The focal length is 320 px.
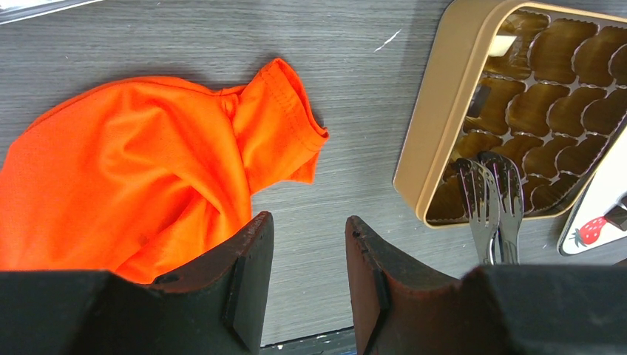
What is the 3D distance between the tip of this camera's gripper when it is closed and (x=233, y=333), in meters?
0.079

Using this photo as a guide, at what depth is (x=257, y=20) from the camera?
209 mm

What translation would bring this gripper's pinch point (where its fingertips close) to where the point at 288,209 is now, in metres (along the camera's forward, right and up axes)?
(0.154, -0.021, -0.011)

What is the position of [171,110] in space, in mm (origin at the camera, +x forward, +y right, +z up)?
(211, -94, 46)

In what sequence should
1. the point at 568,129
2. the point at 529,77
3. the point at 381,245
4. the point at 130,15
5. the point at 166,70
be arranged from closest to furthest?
1. the point at 381,245
2. the point at 130,15
3. the point at 166,70
4. the point at 529,77
5. the point at 568,129

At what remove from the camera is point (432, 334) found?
1.89 inches

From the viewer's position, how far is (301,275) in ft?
1.180

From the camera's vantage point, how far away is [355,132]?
277 mm

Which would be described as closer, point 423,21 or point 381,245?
point 381,245

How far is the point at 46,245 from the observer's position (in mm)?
249

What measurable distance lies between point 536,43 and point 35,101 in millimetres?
340

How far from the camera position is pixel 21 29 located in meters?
0.180

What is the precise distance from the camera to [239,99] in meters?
0.223

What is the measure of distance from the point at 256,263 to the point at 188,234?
0.490ft

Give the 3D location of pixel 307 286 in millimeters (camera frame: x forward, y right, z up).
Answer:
(373, -7, -125)

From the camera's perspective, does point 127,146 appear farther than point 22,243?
No

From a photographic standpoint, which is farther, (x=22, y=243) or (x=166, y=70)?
(x=22, y=243)

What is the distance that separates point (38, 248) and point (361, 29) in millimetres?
298

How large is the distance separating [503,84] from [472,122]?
3.5cm

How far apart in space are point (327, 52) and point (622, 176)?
17.64 inches

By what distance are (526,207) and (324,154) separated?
21.1 centimetres

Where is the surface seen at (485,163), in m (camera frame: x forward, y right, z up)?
(0.263, 0.142, 0.014)

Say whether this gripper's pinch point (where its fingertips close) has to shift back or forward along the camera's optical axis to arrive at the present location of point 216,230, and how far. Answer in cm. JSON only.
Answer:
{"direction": "forward", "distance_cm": 9.0}

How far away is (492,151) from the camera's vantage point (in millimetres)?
268

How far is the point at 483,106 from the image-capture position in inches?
10.00

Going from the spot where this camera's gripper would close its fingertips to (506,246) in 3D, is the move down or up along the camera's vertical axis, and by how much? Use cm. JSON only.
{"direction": "down", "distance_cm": 3.5}

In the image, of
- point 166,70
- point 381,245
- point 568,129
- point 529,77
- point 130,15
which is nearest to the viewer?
point 381,245
